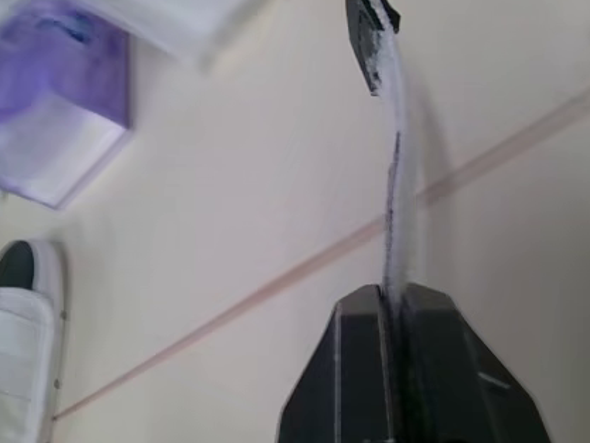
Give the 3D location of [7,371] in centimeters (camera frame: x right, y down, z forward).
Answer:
(-15.1, 8.0, 29.9)

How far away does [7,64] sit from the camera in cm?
35.9

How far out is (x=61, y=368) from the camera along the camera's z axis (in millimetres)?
300

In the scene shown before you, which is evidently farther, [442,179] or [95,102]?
[95,102]

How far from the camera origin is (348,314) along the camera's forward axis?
0.082 metres

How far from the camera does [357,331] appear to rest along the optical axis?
3.03 inches

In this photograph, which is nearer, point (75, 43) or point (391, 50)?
point (391, 50)

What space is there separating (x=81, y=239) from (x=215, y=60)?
0.444 feet

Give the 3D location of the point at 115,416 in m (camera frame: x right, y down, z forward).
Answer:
(-0.078, 0.086, 0.242)

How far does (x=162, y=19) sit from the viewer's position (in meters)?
0.283

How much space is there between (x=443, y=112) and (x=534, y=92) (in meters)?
0.027

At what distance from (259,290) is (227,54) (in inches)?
5.19

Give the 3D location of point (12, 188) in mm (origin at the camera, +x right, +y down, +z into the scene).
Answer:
(-184, -20, 380)

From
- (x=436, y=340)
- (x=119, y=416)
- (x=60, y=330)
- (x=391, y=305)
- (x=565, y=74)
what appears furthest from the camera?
(x=60, y=330)

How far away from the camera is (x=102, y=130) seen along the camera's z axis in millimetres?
344

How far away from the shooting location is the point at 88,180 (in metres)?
0.358

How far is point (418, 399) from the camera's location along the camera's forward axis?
6.7 cm

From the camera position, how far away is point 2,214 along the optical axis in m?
0.480

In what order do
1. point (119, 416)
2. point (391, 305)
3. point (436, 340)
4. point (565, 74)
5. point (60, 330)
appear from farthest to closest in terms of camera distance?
1. point (60, 330)
2. point (119, 416)
3. point (565, 74)
4. point (391, 305)
5. point (436, 340)

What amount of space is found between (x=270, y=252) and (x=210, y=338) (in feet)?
0.137

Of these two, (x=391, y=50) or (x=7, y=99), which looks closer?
(x=391, y=50)

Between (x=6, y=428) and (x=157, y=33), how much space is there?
0.215 metres

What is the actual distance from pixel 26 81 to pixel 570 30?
308 mm
